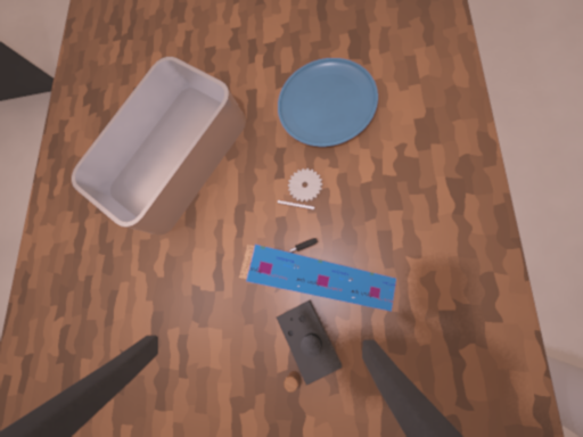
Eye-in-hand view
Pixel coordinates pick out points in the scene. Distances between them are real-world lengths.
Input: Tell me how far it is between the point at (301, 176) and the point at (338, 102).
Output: ~15.0 centimeters.
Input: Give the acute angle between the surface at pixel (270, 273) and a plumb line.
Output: ~62°.
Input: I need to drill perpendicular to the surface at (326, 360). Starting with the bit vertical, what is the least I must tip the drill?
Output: ~0°.
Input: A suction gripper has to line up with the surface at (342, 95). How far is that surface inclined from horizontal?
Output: ~0°.
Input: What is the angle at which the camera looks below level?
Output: ~73°.
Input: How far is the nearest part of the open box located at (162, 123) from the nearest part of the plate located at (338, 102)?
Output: ~6.5 centimeters.
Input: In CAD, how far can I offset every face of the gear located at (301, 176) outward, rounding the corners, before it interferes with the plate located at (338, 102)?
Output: ~4.0 centimeters.
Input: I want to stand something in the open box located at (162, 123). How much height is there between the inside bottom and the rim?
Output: ~7.2 centimeters.
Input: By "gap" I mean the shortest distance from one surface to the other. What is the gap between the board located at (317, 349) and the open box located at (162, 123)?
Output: ~24.5 centimeters.
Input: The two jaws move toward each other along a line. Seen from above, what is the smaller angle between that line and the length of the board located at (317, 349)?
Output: ~62°.
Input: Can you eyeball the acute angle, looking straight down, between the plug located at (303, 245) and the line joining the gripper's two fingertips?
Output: ~22°.
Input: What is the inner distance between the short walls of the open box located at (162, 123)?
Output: ~26.7 centimeters.
